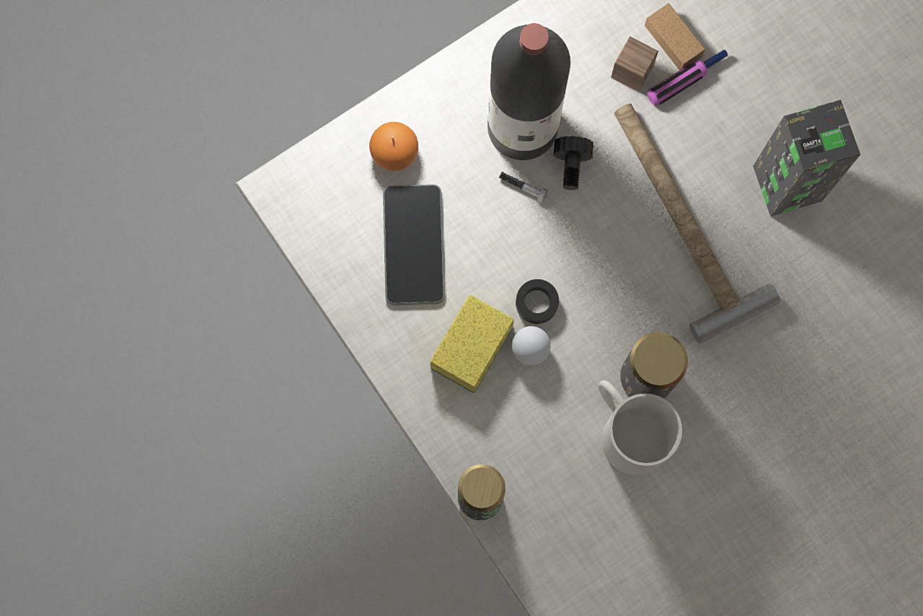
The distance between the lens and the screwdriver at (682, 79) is 2.1 m.
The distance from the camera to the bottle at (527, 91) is 1.8 m.
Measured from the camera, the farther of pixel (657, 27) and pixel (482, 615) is pixel (482, 615).
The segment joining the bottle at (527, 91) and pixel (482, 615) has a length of 1.3 m.
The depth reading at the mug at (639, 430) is 2.0 m.
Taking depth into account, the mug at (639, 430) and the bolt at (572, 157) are 0.3 m apart.
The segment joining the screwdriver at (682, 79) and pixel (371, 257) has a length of 0.4 m.
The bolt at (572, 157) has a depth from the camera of 2.0 m.
